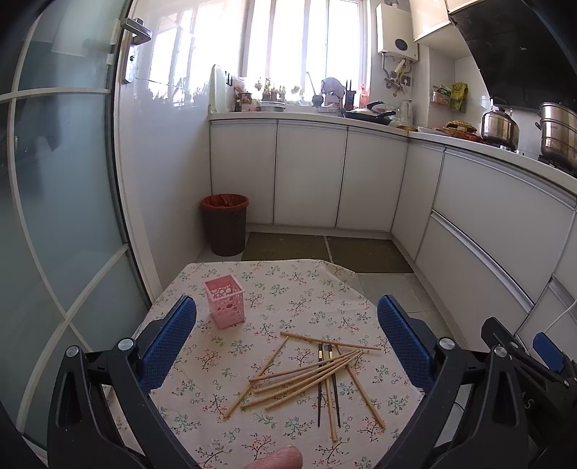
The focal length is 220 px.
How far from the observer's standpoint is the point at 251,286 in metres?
0.630

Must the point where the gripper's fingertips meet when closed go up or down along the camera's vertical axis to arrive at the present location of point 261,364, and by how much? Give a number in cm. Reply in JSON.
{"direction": "down", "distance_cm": 23.4}

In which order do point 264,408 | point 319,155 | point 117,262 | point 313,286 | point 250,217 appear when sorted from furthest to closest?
point 250,217 → point 319,155 → point 313,286 → point 117,262 → point 264,408

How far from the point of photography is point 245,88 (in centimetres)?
148.7

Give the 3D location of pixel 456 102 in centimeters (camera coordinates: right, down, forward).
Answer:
(123.1, -97.7, 105.9)

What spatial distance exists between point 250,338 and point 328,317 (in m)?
0.205

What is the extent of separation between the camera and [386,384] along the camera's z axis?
13.98 inches

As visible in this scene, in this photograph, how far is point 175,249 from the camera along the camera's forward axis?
923mm

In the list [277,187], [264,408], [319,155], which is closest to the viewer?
[264,408]

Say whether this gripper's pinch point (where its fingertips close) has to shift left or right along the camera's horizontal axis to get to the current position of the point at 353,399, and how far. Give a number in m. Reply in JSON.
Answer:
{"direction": "right", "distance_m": 0.127}

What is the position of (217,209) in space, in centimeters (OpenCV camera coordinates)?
(-35.4, -13.3, 107.4)

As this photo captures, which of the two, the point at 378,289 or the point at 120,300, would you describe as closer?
the point at 120,300

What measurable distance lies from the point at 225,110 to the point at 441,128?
4.995 feet

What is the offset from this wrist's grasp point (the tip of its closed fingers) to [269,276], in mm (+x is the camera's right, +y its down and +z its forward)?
(-56, 88, 537)

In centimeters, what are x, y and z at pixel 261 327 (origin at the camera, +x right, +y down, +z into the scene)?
(-6.5, 22.0, 50.3)

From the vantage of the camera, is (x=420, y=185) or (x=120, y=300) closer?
(x=120, y=300)

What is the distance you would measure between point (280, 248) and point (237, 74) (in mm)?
1463

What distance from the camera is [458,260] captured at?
0.728 metres

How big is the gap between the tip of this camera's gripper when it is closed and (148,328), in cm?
8.1

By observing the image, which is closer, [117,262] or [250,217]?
[117,262]

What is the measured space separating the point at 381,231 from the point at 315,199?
0.519 meters

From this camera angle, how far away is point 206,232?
1304mm

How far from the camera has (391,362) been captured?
1.332 ft

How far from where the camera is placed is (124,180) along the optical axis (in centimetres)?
39.5

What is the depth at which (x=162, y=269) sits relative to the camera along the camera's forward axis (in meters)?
0.803

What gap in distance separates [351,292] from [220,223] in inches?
30.23

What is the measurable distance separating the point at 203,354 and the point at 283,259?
853 mm
